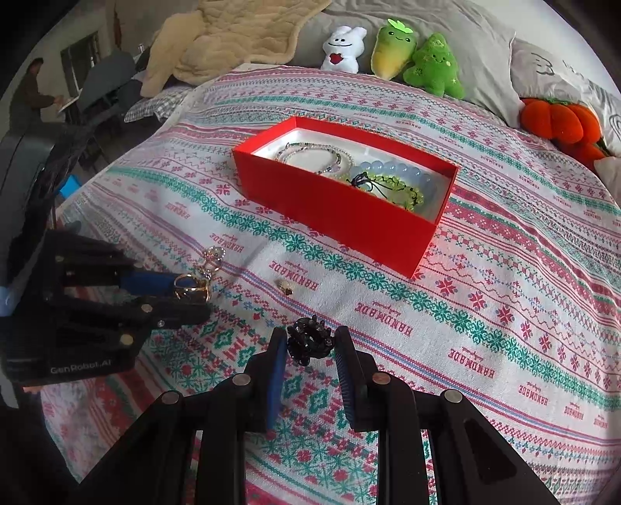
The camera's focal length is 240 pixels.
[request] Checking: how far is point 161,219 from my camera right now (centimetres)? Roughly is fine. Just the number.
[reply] 21
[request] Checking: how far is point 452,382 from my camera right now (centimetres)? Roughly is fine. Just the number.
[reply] 12
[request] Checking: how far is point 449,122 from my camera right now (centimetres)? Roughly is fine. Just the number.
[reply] 29
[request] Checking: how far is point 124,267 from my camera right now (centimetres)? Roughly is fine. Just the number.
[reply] 13
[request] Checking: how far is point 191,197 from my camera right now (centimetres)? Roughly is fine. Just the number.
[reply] 22
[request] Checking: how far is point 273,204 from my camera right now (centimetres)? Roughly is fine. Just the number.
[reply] 21
